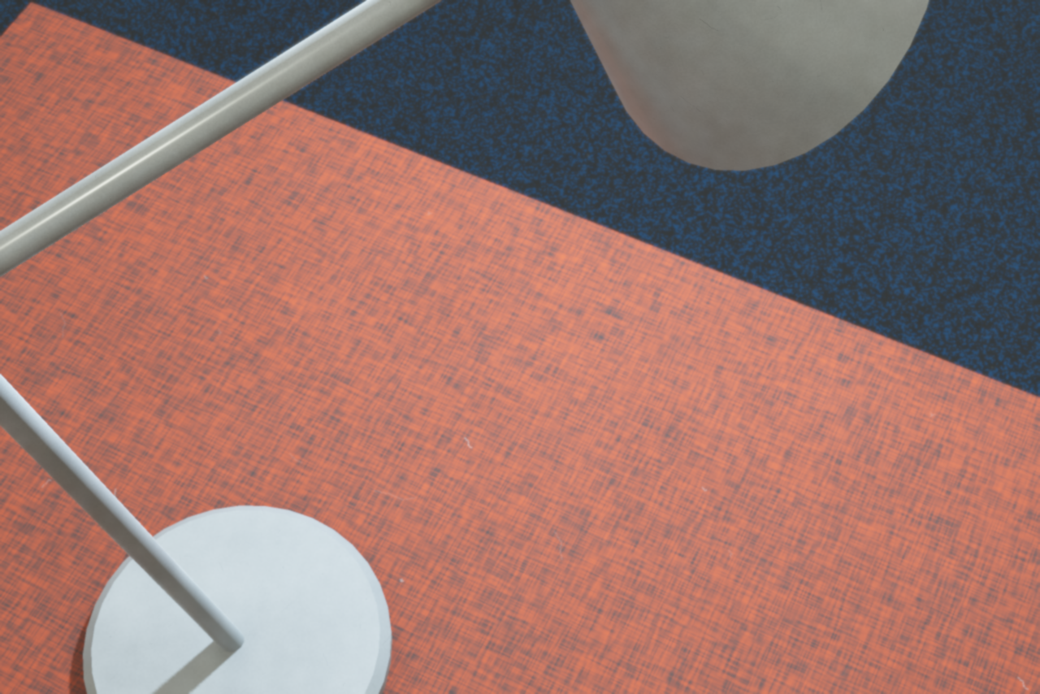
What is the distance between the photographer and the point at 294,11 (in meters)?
2.067

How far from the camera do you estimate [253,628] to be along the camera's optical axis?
82.2cm

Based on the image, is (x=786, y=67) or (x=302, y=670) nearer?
(x=786, y=67)

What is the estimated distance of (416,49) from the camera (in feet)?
6.673

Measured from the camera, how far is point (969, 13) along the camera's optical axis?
6.778 ft

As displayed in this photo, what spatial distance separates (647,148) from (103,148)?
103.3 centimetres

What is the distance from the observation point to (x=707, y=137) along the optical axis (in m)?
0.571

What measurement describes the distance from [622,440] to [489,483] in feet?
0.242

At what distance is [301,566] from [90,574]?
0.109m

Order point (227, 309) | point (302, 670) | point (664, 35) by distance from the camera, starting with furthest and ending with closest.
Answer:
point (227, 309) > point (302, 670) > point (664, 35)

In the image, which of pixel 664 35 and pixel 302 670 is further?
pixel 302 670

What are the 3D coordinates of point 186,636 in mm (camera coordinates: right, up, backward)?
(-159, -138, -820)

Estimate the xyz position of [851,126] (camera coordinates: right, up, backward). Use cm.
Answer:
(37.9, 25.3, -197.2)

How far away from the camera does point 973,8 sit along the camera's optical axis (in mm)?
2070

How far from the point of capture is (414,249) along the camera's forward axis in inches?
37.97

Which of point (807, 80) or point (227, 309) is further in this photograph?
point (227, 309)

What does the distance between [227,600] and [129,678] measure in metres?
0.058

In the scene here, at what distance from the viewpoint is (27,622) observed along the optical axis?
843 millimetres

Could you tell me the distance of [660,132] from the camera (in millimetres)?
589

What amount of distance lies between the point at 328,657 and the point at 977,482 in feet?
1.124

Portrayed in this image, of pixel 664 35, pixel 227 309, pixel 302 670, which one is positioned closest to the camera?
pixel 664 35

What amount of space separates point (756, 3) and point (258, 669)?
0.432 meters

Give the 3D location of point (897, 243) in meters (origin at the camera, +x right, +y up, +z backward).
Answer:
(0.413, 0.113, -1.883)
